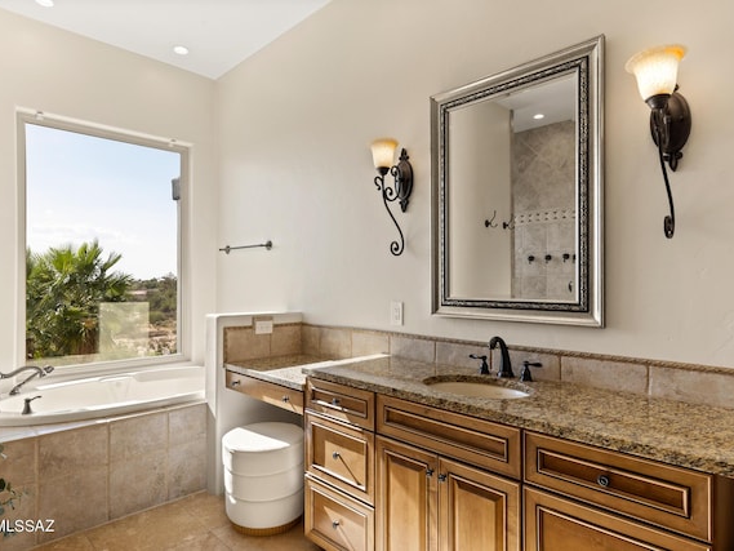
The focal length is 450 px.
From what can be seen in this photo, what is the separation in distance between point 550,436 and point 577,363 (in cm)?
56

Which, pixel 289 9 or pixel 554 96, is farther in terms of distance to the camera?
pixel 289 9

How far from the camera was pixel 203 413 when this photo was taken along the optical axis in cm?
272

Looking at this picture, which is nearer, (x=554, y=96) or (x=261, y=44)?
(x=554, y=96)

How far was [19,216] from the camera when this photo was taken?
2917 millimetres

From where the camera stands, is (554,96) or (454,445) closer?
(454,445)

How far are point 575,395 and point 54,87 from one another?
3.62 meters

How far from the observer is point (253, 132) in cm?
340

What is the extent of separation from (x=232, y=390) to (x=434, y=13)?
2.29 meters

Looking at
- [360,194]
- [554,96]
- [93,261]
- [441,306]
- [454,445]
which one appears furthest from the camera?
[93,261]

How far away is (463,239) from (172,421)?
1954 millimetres

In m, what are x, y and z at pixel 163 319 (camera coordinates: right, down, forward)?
(-1.66, 0.36, 3.61)

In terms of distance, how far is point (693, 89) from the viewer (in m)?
1.48

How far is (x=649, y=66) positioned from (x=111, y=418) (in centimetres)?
285

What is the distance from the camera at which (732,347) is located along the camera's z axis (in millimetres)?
1417

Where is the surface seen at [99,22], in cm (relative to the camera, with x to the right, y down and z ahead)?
(-180, -170, 297)

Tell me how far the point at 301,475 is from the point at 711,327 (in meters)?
1.88

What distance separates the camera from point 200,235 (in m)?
3.74

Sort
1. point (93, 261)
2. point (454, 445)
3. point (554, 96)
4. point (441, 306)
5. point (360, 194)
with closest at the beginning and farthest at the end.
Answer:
point (454, 445), point (554, 96), point (441, 306), point (360, 194), point (93, 261)

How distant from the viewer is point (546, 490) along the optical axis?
1261mm

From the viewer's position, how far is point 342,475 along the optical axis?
187 centimetres

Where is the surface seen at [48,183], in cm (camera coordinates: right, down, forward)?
(-224, -64, 308)

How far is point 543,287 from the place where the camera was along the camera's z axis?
1826 mm
